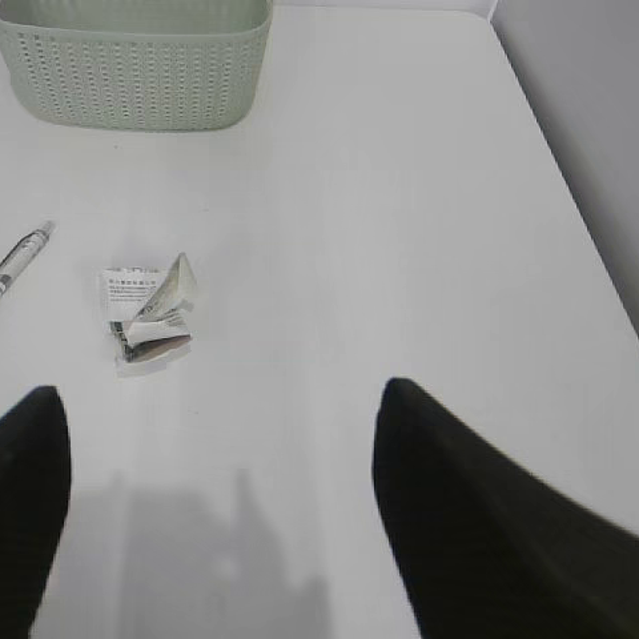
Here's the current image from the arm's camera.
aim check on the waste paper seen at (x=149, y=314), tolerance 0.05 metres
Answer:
No.
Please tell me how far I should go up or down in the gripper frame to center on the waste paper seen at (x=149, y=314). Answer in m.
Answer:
The gripper's vertical error to the waste paper seen at (x=149, y=314), expressed in its own frame, is 0.100 metres down.
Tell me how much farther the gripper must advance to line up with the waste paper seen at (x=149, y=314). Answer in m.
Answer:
Ignoring sideways offset, the waste paper seen at (x=149, y=314) is ahead of the fingertips along the gripper's pointing direction by 0.254 metres.
